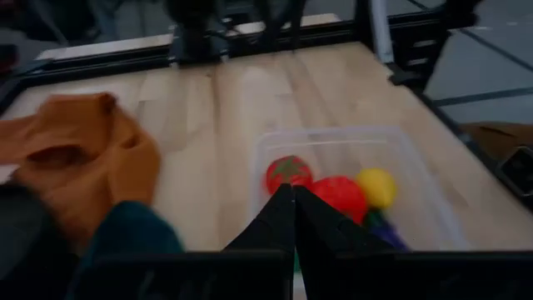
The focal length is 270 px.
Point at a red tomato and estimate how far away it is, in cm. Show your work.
Location: (287, 171)
Edges: (265, 177), (310, 170)
Apparent size = sqrt((310 - 265)^2 + (177 - 170)^2) = 46 px
True size: about 4.8 cm
Distance from the camera = focal length * true size / apparent size = 270 * 4.8 / 46 = 28.2 cm
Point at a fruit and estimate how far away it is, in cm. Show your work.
Location: (375, 179)
Edges: (368, 168), (388, 206)
Apparent size = sqrt((388 - 368)^2 + (206 - 168)^2) = 43 px
True size: about 4.3 cm
Distance from the camera = focal length * true size / apparent size = 270 * 4.3 / 43 = 27.0 cm
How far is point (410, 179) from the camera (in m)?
0.33
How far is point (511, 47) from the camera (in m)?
2.42
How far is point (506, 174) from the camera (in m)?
0.31
